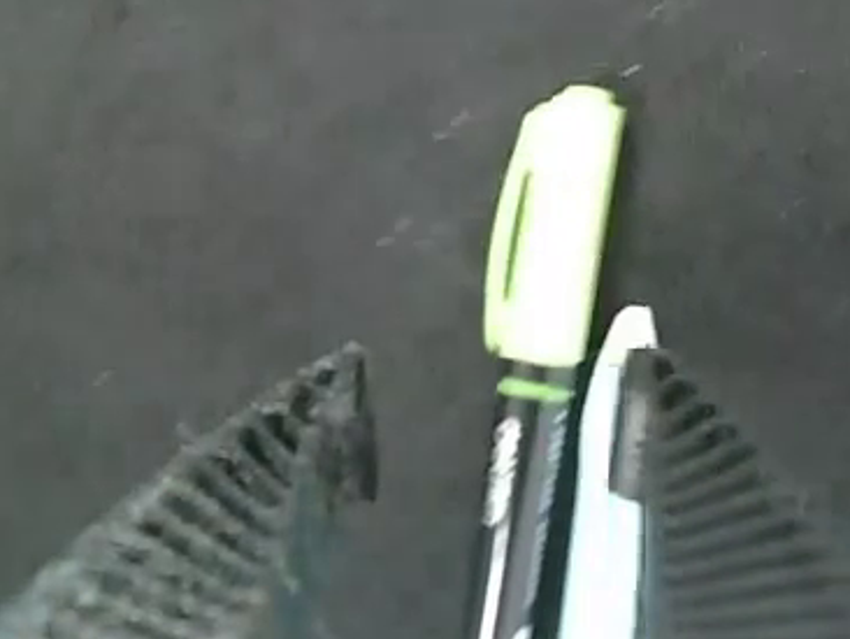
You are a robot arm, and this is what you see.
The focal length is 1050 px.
Q1. how long is the green cap actually, not in the image
A1. approximately 4.4 cm

Q2. Please work out how wide the green cap is.
A2. approximately 1.7 cm

Q3. Distance between the green cap near (x=551, y=221) and the white pen near (x=598, y=561) please
A3. approximately 5.4 cm

